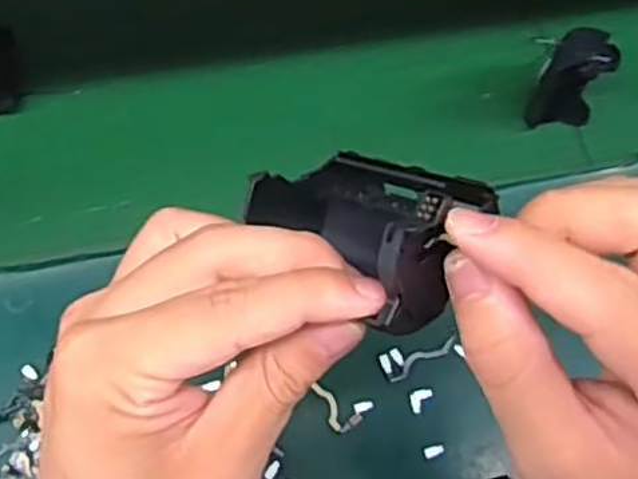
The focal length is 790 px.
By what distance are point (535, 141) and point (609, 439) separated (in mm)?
367

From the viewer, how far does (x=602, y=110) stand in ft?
1.856

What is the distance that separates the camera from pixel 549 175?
54.7cm

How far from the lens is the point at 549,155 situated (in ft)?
1.828

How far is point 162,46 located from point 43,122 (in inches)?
9.97

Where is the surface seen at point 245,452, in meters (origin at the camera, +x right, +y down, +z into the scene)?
(-0.022, 0.063, 0.237)

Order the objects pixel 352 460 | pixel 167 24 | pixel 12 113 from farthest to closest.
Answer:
1. pixel 167 24
2. pixel 12 113
3. pixel 352 460

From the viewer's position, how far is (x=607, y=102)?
1.860 feet

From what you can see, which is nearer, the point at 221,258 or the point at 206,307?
the point at 206,307

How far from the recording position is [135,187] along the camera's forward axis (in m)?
0.548

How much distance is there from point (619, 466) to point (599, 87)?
410 mm

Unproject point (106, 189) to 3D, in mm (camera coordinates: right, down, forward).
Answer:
(-148, -36, 547)

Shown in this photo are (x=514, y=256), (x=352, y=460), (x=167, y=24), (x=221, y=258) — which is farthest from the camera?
(x=167, y=24)

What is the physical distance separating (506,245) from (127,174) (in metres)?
0.389

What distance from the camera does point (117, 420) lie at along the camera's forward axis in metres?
0.223

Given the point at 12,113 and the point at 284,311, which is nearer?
the point at 284,311

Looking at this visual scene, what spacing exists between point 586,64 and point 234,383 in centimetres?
36.1

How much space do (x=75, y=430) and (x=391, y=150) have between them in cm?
37.7

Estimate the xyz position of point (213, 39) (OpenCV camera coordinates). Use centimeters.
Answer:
(-10.7, -20.2, 78.5)

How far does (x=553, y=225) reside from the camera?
0.224 m

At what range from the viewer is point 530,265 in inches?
8.27

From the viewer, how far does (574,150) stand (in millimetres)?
558

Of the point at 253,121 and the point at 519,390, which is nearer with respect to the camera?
the point at 519,390
